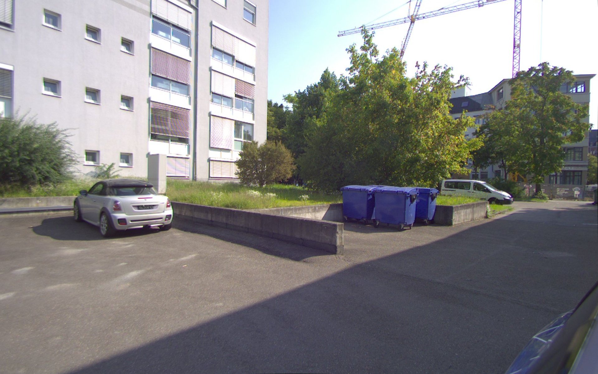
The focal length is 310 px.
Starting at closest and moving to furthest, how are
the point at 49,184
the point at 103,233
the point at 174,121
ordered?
the point at 103,233, the point at 49,184, the point at 174,121

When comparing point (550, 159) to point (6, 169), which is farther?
point (550, 159)

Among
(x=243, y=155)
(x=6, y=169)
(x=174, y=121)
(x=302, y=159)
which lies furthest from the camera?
(x=243, y=155)

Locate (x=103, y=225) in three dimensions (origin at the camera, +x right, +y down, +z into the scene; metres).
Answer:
(-4.84, 1.02, 7.80)

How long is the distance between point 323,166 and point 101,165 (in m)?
11.7

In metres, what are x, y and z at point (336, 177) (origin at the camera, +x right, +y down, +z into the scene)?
(2.12, -0.30, 15.72)

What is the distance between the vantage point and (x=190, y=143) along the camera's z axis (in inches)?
809

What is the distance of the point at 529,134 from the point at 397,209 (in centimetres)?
3174

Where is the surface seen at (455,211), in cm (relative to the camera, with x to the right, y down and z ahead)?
(583, 96, 1125)

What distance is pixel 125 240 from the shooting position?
23.7 ft

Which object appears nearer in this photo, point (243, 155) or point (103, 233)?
point (103, 233)

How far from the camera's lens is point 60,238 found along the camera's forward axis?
7306 millimetres

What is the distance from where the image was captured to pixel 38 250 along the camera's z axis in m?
6.19

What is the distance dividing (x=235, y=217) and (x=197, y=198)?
282 centimetres

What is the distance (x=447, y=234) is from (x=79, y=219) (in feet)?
36.0

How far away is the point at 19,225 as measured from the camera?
830 centimetres

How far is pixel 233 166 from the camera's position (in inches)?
926

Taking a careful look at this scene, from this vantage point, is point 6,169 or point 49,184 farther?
point 49,184

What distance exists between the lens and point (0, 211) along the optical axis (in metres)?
9.14

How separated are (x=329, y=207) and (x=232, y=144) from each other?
1427 cm

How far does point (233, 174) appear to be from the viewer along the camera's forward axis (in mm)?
23509

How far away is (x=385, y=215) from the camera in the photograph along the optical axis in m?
10.1

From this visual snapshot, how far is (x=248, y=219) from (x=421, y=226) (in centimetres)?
620
